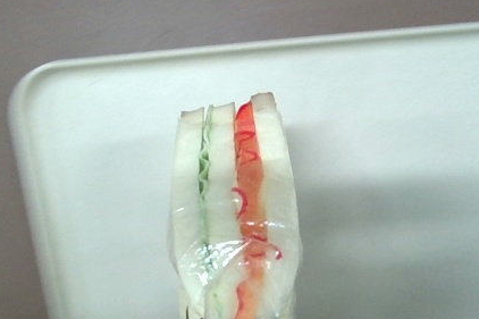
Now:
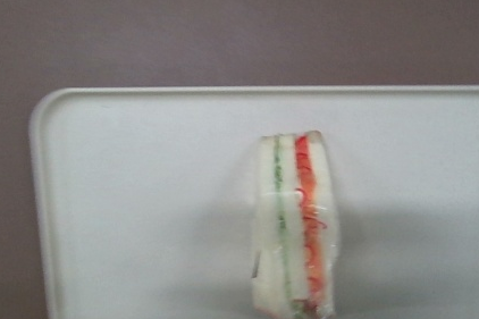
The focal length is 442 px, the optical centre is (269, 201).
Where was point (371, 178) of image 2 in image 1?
[413, 142]
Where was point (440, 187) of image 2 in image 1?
out of view
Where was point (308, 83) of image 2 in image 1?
[330, 33]
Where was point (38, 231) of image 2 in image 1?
[34, 229]
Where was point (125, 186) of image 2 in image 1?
[126, 172]
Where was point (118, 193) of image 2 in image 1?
[119, 180]
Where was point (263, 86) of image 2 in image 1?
[277, 41]
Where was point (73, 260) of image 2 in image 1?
[76, 259]
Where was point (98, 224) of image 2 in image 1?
[99, 217]
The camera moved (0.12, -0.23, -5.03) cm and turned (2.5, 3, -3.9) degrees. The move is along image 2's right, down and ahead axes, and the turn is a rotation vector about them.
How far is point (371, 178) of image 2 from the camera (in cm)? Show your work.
In image 1: (413, 142)
Lens distortion: small
Without the rotation = (413, 142) rotated by (-2.5, -3, 3.9) degrees = (390, 171)
Parallax in x = 390 - 371 = 19 px
Pixels from centre = 390 - 269 = 121 px
Depth = (focal length · move right - pixels from centre · move ahead) / parallax = (442 · 0.12 - 121 · (-5.03)) / 19 = (53.04 - (-608.63)) / 19 = 661.67 / 19 = 34.8 cm
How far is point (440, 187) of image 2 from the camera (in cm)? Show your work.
In image 1: out of view, so can't triangulate
Depth by eye ≈ 35.0 cm
